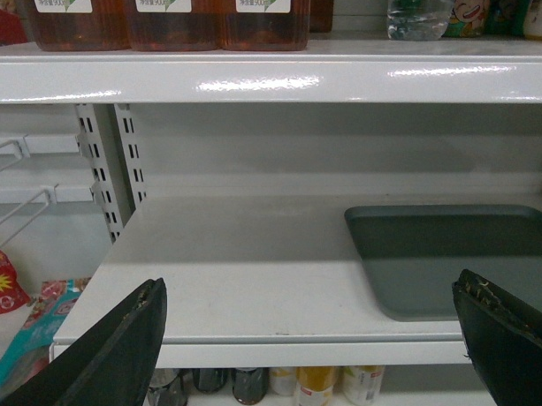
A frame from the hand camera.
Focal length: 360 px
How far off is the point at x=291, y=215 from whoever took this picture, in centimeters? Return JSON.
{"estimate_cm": 61.9}
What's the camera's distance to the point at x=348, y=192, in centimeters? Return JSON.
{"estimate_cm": 67.7}
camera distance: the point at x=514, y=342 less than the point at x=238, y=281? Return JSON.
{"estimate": true}
